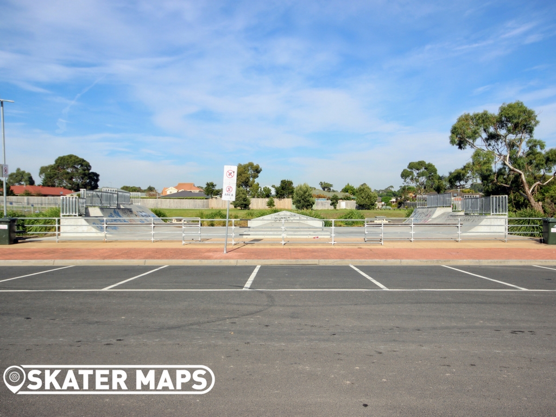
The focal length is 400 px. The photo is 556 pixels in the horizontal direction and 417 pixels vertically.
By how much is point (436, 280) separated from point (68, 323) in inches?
338

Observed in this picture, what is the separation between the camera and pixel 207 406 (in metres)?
3.82

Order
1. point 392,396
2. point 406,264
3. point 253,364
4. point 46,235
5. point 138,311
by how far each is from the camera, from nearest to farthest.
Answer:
1. point 392,396
2. point 253,364
3. point 138,311
4. point 406,264
5. point 46,235

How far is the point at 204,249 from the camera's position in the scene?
16406mm

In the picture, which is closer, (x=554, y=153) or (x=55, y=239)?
(x=55, y=239)

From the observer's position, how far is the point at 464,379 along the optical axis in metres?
4.40

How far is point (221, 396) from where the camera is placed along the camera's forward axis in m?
4.02

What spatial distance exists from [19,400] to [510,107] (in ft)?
124

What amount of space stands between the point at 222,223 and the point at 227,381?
31642mm

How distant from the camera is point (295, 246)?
17859 mm

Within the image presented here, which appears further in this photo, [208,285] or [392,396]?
[208,285]

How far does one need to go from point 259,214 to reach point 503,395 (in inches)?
1494

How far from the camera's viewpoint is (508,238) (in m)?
20.3

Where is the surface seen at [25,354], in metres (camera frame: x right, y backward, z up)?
(-3.22, -5.04, -1.87)

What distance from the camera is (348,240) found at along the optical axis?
20859 millimetres

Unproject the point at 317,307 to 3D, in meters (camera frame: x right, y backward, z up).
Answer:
(0.77, -7.59, -1.90)

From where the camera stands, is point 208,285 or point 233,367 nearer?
point 233,367

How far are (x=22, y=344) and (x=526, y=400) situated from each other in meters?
6.15

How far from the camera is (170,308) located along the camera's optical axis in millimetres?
7500

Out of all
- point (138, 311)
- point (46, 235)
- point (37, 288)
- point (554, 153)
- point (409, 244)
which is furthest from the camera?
point (554, 153)

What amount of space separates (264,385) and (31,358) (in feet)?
9.89

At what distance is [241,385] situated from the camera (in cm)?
426

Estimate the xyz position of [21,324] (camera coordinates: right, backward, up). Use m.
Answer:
(-4.15, -6.39, -1.87)
